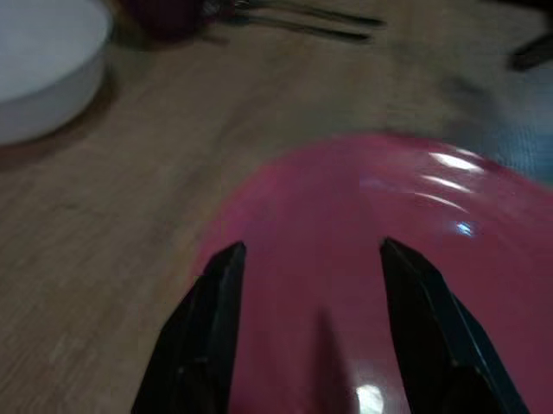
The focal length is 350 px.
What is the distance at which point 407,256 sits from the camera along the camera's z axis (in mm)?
92

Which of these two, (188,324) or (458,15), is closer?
(188,324)

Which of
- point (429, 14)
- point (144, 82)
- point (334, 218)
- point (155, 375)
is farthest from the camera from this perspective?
point (429, 14)

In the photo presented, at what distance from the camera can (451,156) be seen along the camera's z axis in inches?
8.49

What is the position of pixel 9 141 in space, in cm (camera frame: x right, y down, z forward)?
(-16.9, -3.8, 21.8)

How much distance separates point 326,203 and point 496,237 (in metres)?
0.094

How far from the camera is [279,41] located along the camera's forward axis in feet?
1.041

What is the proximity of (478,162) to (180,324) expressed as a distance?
0.206 metres

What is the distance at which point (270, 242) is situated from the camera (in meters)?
0.184

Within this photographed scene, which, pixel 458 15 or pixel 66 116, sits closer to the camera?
pixel 66 116

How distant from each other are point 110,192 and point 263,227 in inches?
3.68

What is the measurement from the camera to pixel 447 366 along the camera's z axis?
64mm

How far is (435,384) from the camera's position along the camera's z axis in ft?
0.223

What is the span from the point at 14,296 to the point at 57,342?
3.6 centimetres

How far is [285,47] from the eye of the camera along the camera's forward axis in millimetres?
312

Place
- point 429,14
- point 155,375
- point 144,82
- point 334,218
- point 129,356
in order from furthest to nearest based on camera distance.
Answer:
1. point 429,14
2. point 144,82
3. point 334,218
4. point 129,356
5. point 155,375

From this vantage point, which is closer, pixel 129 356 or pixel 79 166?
pixel 129 356

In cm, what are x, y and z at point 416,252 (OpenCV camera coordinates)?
(3.7, 1.3, 9.4)

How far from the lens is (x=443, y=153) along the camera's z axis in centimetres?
21.7

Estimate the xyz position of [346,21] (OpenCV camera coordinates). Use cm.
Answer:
(6.6, -18.0, 34.8)

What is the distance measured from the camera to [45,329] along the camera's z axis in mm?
155

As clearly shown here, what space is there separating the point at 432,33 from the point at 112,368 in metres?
0.375

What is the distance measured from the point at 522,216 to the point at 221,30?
287 millimetres
